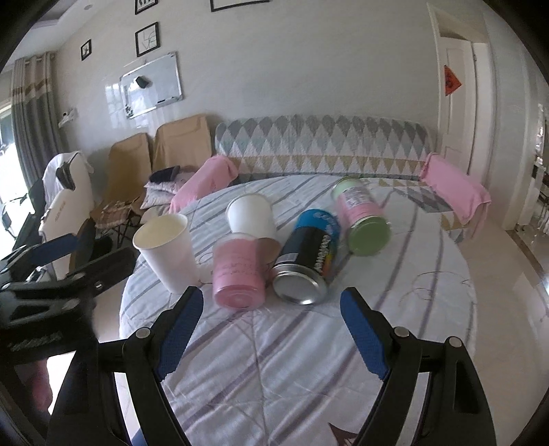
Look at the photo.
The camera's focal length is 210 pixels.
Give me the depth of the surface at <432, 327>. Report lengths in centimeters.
16.6 centimeters

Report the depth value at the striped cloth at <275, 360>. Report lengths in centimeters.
17.5 centimeters

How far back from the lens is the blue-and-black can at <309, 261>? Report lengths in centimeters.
20.2 centimeters

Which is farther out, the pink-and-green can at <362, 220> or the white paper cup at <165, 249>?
the pink-and-green can

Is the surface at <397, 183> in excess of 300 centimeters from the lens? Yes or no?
no

